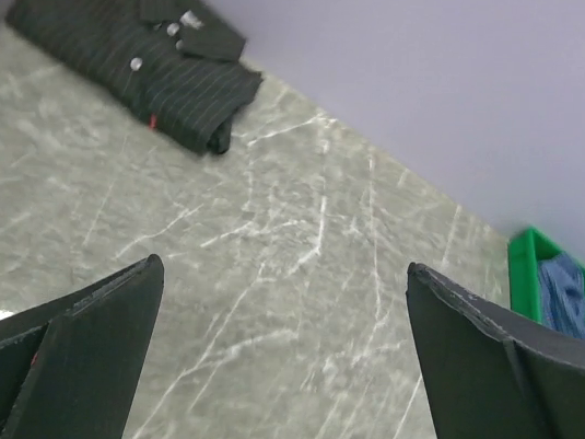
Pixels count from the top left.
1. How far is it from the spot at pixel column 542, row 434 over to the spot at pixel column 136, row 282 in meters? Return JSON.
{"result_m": 0.106}
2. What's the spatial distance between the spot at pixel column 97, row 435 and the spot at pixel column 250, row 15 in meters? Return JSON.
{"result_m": 0.639}
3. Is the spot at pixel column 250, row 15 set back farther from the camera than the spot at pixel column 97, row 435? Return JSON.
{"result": true}
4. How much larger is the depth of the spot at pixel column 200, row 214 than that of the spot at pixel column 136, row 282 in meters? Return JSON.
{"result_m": 0.416}
